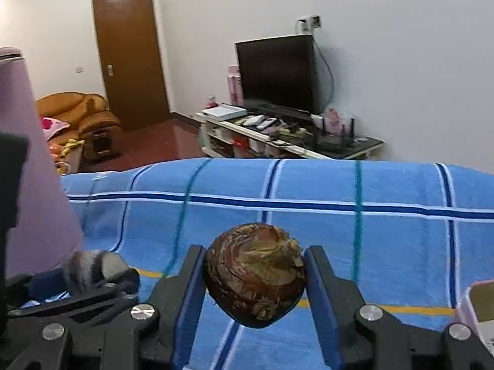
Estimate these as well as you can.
[request] Could you tell me the width of the brown round corm seen at <256, 289> in centimetres?
[reply] Around 3.9 centimeters.
[request] Estimate the distance between the camera and the brown round corm seen at <256, 289>. Give it in centimetres.
[reply] Around 10.1 centimeters.
